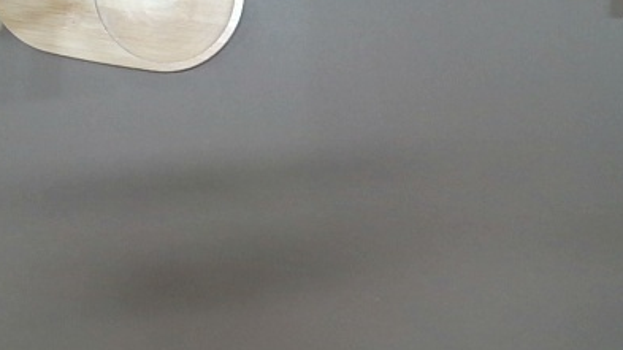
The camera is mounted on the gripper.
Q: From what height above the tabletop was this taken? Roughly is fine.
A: 552 millimeters
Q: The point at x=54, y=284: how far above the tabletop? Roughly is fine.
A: 0 millimeters
